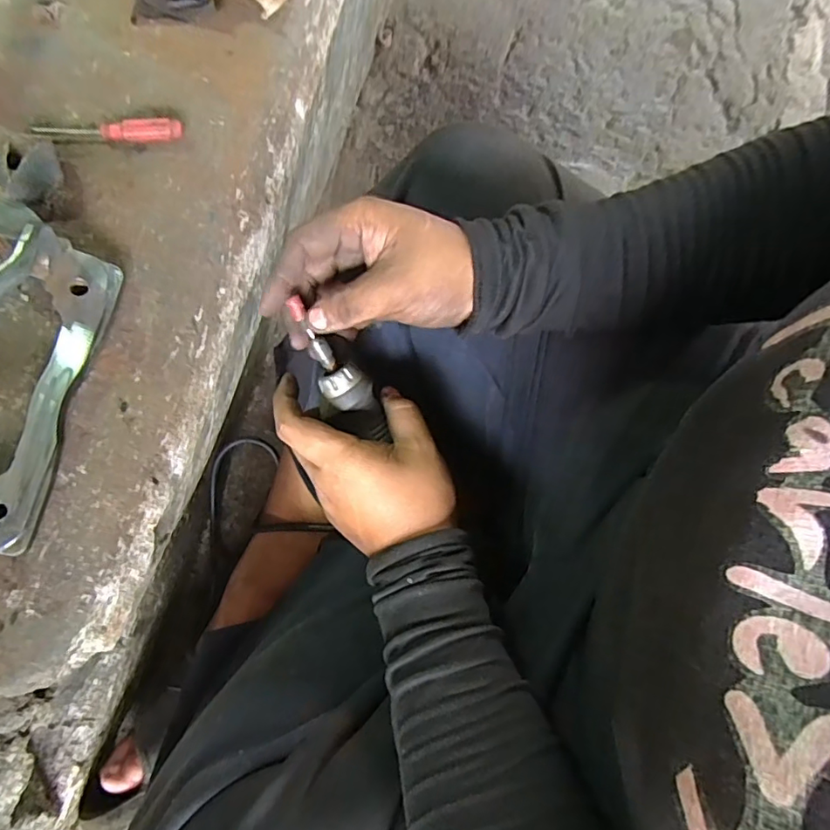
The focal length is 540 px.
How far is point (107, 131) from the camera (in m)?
0.356
